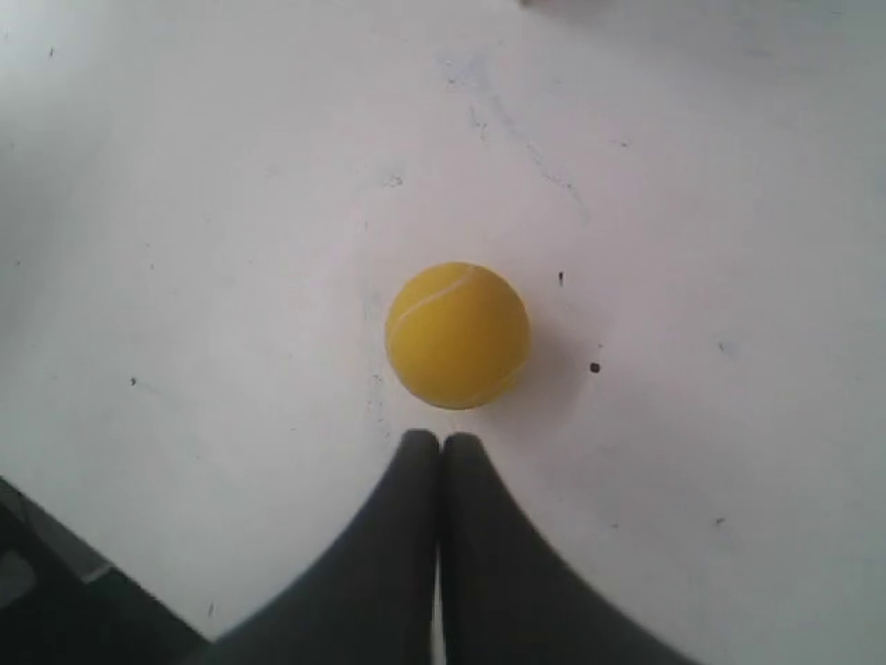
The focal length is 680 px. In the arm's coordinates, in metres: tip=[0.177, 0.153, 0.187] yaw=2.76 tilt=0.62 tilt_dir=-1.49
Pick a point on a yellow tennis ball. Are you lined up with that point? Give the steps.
Yellow tennis ball: pixel (457, 331)
Where the gripper would land, going straight down: (560, 458)
Error right in the picture ≈ -0.029 m
Error up in the picture ≈ 0.046 m
Picture right, in the arm's axes = (cos(yaw), sin(yaw)) = (cos(2.76), sin(2.76)) = (-0.928, 0.372)
Picture up, in the arm's axes = (-sin(yaw), cos(yaw)) = (-0.372, -0.928)
Move = error right × picture right + error up × picture up = -0.029 × (-0.928, 0.372) + 0.046 × (-0.372, -0.928) = (0.010, -0.053) m
Target = tip + move = (0.177, 0.153) + (0.010, -0.053) = (0.187, 0.100) m
Distance to move = √(0.010² + (-0.053)²) = 0.054 m
Lined up (within 0.02 m)? 0.054 ≥ 0.02, so no
